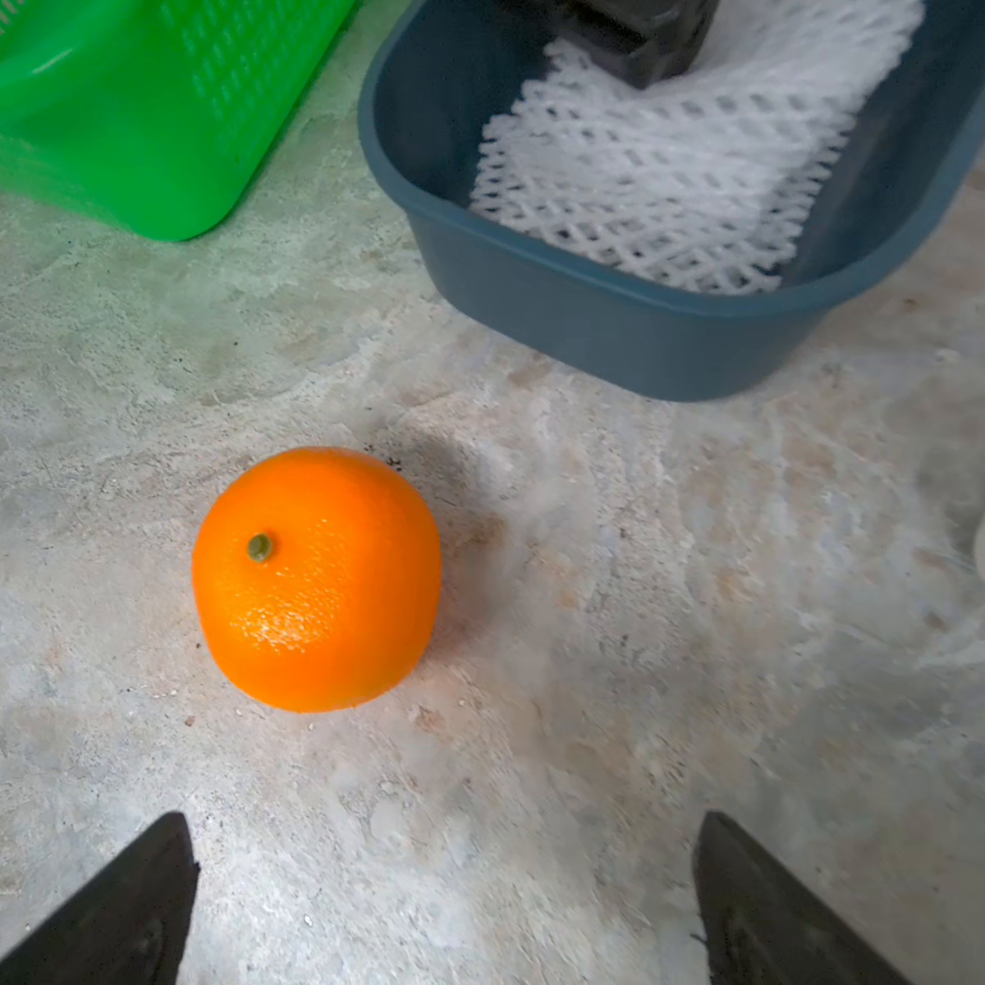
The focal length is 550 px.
Which way the blue bin seen at <670, 343> moves to reach the orange seen at <314, 559>, left or right in the image: left.
To place the green basket seen at <112, 107> at the blue bin seen at <670, 343>, the robot would have to move it horizontally to the right in the image.
Toward the orange seen at <314, 559>, the blue bin seen at <670, 343> must move in the image in this vertical direction: down.
The way the green basket seen at <112, 107> must go, vertically in the frame, to land at the orange seen at <314, 559> is down.
